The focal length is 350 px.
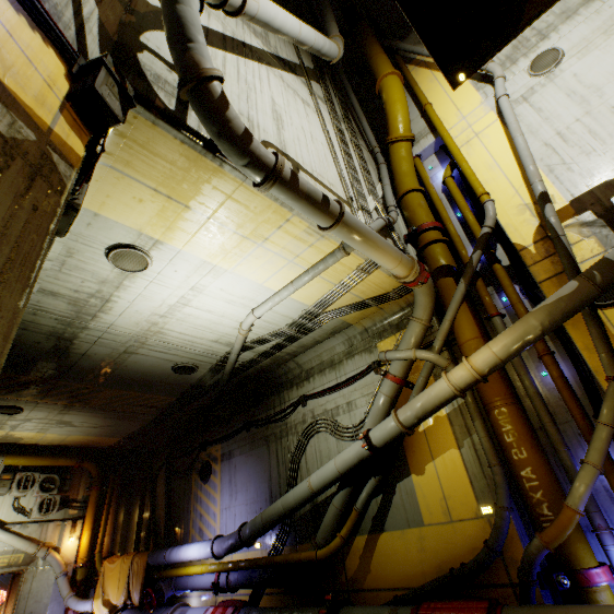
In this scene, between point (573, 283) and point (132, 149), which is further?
point (573, 283)

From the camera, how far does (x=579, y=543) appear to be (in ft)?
19.6

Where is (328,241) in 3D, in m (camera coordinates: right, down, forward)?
(0.46, -1.40, 7.39)

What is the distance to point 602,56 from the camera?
8.09 metres

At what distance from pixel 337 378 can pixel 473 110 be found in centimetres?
911

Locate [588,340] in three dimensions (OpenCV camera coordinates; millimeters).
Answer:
(5424, 623, 6747)

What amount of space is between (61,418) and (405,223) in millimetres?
15089

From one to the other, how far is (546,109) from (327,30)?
781 cm

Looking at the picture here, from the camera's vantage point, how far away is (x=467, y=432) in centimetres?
783

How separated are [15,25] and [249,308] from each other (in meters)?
6.73

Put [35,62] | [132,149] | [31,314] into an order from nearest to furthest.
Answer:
[35,62]
[132,149]
[31,314]

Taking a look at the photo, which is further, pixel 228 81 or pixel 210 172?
pixel 228 81

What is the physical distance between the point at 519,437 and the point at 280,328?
6.25 metres

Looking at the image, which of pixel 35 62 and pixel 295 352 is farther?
pixel 295 352

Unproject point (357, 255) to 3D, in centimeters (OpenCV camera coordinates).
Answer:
(115, -120, 788)

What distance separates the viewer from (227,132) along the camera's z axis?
4.73m

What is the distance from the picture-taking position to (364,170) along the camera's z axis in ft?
34.0

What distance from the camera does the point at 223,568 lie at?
10.4m

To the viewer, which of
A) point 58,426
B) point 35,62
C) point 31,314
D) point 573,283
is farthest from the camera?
point 58,426

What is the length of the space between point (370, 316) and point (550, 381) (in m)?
4.52

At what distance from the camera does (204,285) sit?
26.6 feet

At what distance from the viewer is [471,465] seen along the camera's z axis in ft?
24.8

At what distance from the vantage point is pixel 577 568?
581 cm
